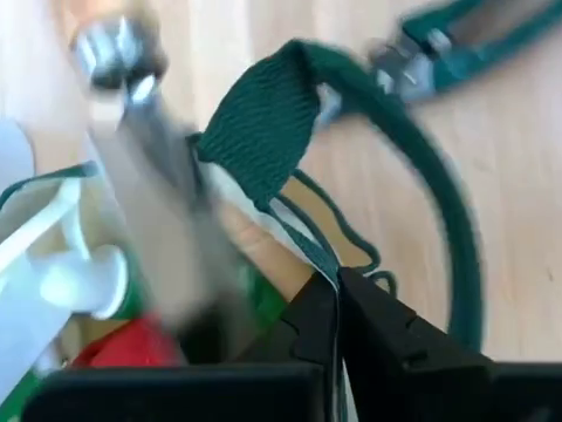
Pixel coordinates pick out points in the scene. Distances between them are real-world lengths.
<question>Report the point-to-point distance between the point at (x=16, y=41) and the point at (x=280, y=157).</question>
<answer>approx. 0.348 m</answer>
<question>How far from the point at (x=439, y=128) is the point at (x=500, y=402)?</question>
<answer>approx. 0.205 m</answer>
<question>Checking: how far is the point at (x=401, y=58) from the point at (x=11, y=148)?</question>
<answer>approx. 0.297 m</answer>
